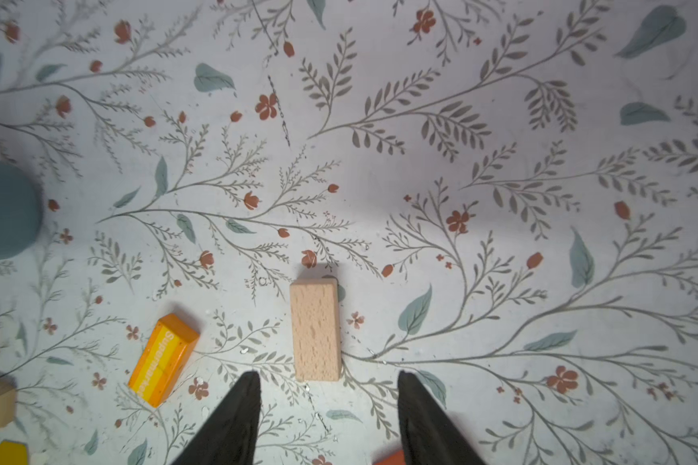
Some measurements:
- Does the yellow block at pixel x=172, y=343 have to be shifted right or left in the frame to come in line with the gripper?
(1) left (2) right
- (2)
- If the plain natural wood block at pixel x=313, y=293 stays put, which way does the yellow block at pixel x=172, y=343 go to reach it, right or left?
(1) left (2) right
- (2)
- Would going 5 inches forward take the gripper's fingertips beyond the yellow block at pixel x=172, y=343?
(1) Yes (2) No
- (1)
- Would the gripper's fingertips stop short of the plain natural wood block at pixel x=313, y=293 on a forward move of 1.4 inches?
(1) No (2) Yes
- (2)
